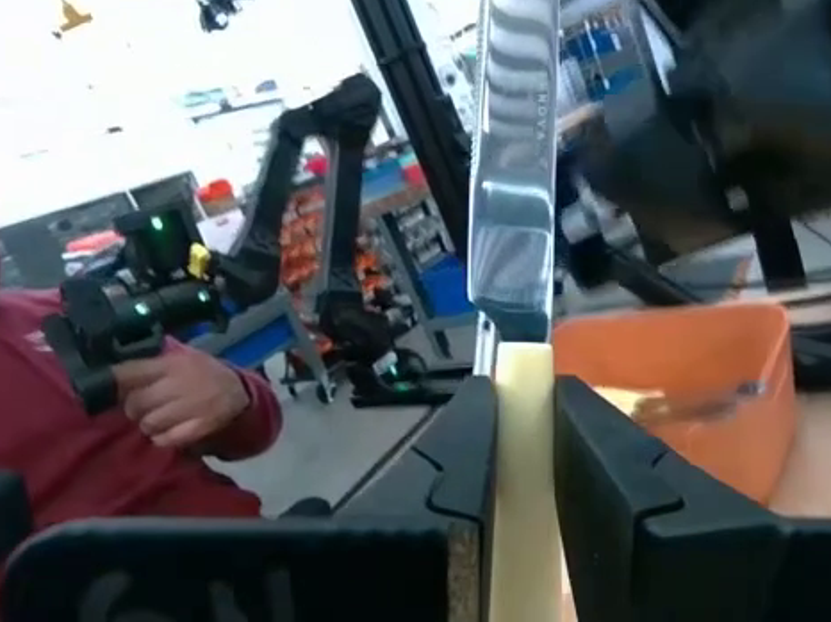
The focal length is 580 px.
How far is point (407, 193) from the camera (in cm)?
214.5
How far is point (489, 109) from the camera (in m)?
0.11
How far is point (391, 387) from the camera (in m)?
0.72
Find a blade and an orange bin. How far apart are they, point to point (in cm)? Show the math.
Blade: at (516, 130), depth ≈ 11.0 cm
Orange bin: at (698, 351), depth ≈ 42.6 cm
Offset in the image plane ≈ 17.3 cm
Depth offset = 42.6 − 11.0 = 31.6 cm
Straight-line distance = √(offset in the image plane² + depth offset²) = √(17.3² + 31.6²) = 36.0 cm
